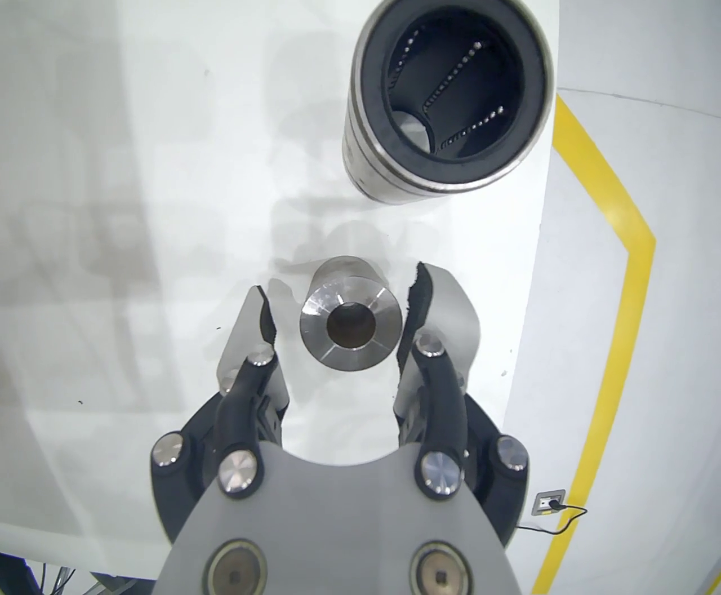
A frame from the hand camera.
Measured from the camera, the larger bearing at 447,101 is 0.093 meters away.
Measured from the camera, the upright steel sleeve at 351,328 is 0.098 meters away.
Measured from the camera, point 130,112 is 0.118 meters away.
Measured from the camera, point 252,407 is 0.074 meters away.
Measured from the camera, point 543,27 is 0.114 meters away.
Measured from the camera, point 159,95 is 0.117 meters away.
